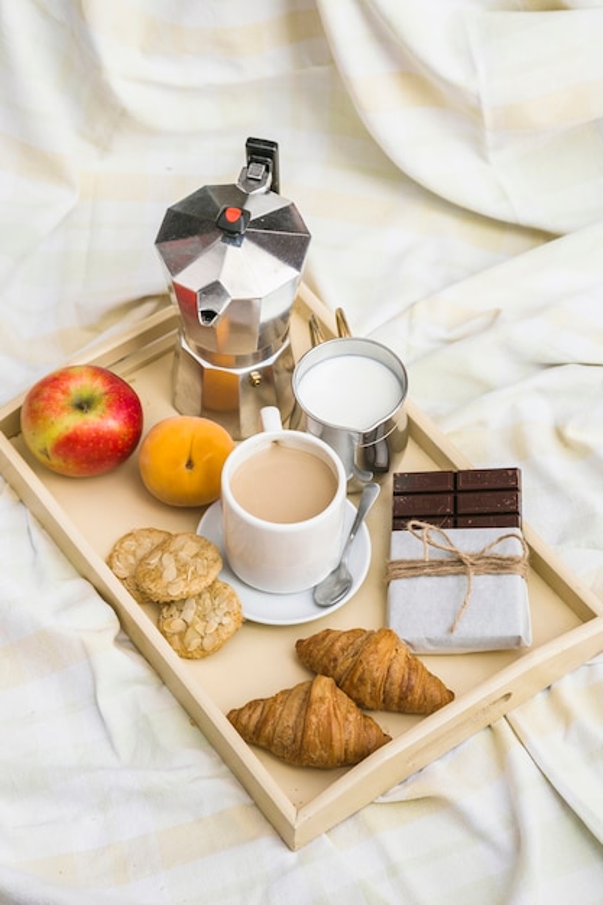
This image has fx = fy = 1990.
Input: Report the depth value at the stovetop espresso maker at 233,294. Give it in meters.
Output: Roughly 1.269 meters.
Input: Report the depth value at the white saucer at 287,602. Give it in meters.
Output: Roughly 1.280 meters.
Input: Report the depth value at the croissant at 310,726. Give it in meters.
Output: Roughly 1.193 meters.
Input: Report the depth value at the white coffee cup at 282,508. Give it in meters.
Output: Roughly 1.243 meters.
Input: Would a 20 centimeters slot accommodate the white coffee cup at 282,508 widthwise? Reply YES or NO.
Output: YES
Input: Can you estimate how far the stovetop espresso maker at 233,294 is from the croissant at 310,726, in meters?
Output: approx 0.281 meters
